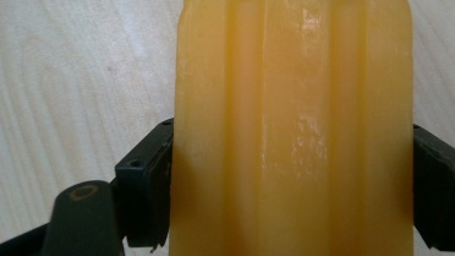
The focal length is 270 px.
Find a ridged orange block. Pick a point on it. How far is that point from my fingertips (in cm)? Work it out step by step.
Where the fingertips would meet: pixel (279, 126), depth ≈ 11.2 cm
Ridged orange block: pixel (294, 124), depth ≈ 7.3 cm
Ahead = object depth - fingertip depth = 7.3 - 11.2 = -3.9 cm
Right of the fingertips ≈ 0.1 cm
Down from the fingertips ≈ -0.3 cm
Distance = √(ahead² + right² + down²) = √((-3.9)² + 0.1² + (-0.3)²) = 3.9 cm
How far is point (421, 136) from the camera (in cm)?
7.9
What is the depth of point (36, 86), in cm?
10.7
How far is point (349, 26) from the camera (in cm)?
7.7
